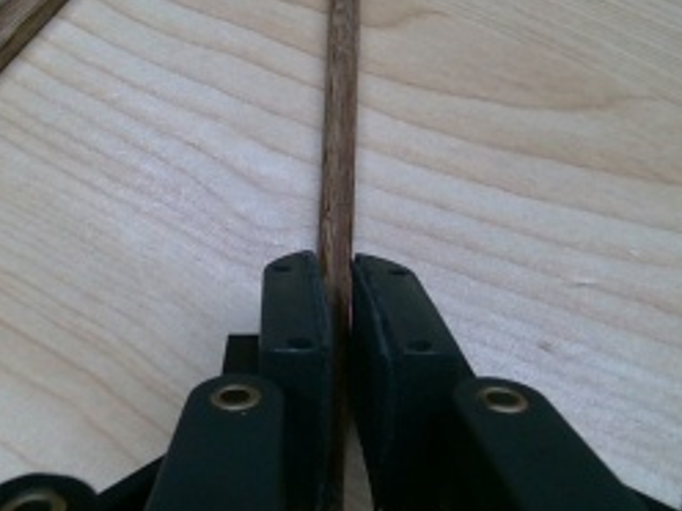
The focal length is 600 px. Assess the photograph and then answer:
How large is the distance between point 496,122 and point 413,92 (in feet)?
0.065

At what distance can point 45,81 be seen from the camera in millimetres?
132

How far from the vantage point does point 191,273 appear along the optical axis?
0.380ft

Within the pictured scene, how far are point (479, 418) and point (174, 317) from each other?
2.52 inches

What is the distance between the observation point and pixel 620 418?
0.114 m

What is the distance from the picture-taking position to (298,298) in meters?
0.086

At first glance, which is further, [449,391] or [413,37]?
[413,37]

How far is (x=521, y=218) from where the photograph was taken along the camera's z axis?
0.428 ft

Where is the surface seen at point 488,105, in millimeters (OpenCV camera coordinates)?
(33, -34, 143)

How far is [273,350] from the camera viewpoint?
0.075 m

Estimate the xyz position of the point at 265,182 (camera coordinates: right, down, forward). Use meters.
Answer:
(-0.016, -0.015, 0.127)

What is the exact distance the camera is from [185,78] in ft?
0.448

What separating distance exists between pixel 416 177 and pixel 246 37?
0.054 m

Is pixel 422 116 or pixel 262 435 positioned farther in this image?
pixel 422 116

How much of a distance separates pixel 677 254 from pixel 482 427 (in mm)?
86

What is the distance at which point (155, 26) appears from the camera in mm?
142

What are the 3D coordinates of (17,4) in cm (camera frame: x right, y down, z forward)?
(-7.5, -5.9, 13.5)

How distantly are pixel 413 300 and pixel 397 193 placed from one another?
0.047 m

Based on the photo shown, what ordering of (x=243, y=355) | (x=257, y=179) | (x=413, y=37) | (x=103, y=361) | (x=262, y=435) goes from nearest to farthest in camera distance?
(x=262, y=435), (x=243, y=355), (x=103, y=361), (x=257, y=179), (x=413, y=37)

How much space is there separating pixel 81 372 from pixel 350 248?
0.055 m

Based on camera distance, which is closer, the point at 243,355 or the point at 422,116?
the point at 243,355

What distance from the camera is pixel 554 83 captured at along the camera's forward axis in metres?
0.148

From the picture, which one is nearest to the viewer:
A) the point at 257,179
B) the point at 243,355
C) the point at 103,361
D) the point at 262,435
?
the point at 262,435
